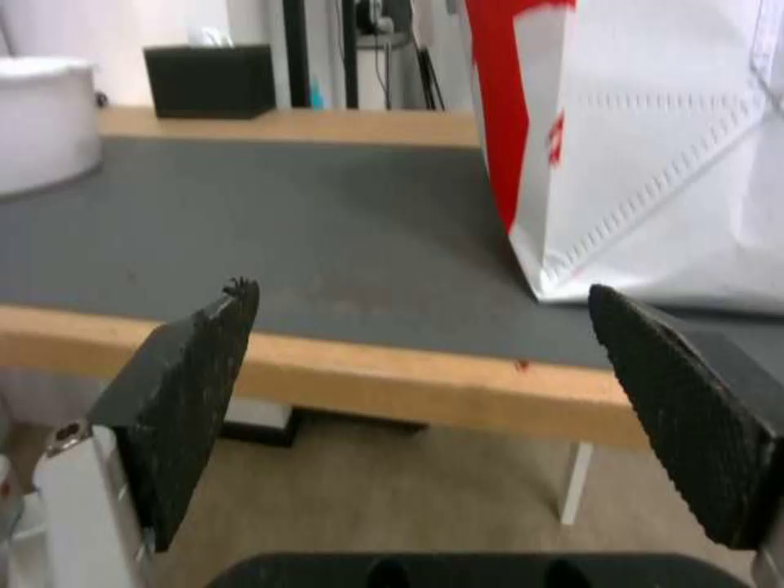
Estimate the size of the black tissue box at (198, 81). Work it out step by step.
True size ~ 23.1 cm
Opposite edges: (150, 82), (274, 81)
Size in the image = sqrt((274 - 150)**2 + (82 - 81)**2) = 124 px
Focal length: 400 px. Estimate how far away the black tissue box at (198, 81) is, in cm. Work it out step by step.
Distance from the camera = focal length * true size / size in the image = 400 * 23.1 / 124 = 74.5 cm
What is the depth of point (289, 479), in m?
1.148
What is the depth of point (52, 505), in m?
0.063
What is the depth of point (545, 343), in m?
0.250
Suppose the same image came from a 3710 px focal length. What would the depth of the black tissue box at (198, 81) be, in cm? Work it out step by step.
Distance from the camera = focal length * true size / size in the image = 3710 * 23.1 / 124 = 691.1 cm
